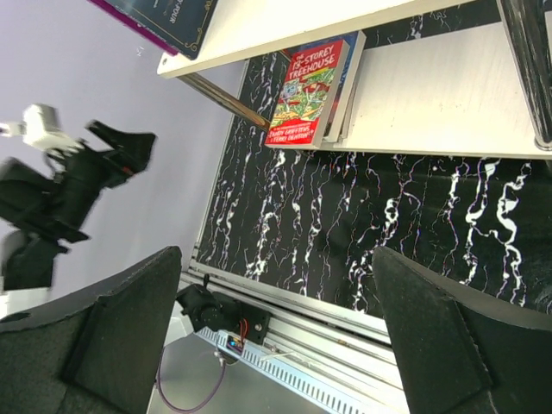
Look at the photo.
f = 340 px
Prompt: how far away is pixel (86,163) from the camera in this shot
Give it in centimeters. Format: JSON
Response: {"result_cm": 48.8}

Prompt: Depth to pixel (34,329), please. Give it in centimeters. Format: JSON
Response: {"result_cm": 6.4}

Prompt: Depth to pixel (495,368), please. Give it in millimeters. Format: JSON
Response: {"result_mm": 66}

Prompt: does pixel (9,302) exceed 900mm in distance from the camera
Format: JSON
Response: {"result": false}

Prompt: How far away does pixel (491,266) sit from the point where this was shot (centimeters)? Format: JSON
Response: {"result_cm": 46.0}

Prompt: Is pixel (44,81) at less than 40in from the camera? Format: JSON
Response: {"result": true}

